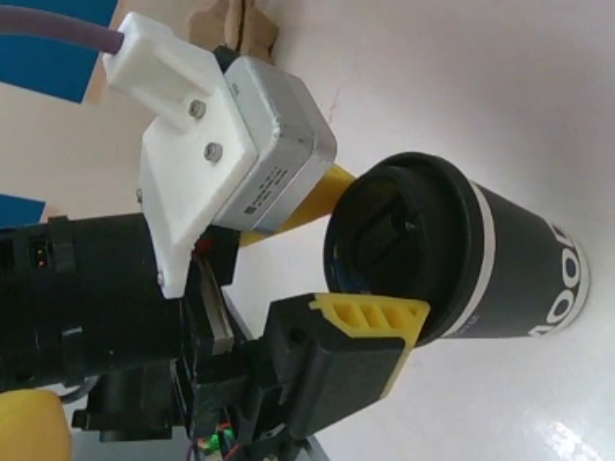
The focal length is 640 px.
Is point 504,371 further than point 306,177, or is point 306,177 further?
point 504,371

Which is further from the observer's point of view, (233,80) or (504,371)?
(504,371)

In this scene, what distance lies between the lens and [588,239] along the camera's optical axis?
33.7cm

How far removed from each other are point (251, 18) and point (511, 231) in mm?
418

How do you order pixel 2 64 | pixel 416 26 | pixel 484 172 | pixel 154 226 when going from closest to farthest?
pixel 154 226 < pixel 484 172 < pixel 416 26 < pixel 2 64

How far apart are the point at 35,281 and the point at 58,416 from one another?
12.2 centimetres

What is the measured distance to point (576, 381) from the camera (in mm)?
330

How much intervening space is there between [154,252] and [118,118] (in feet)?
1.867

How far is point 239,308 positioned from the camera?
0.626 m

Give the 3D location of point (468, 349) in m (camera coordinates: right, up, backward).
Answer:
(0.100, -0.073, -0.393)

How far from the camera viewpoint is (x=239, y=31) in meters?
0.604

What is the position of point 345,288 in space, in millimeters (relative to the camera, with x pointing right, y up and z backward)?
(18, -26, -290)

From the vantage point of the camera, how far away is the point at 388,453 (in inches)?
17.13

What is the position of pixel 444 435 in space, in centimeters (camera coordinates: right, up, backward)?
(8.5, -12.7, -39.9)

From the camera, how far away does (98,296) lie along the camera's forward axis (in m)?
0.216

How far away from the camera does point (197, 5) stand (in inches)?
28.08

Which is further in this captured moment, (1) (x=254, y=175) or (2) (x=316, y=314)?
(2) (x=316, y=314)

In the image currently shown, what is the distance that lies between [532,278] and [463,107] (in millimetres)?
180

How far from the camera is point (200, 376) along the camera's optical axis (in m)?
0.215

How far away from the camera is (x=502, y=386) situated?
369 millimetres

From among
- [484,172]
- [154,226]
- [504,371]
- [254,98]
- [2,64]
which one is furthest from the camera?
[2,64]

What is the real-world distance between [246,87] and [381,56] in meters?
0.346

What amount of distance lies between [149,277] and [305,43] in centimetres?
43.8
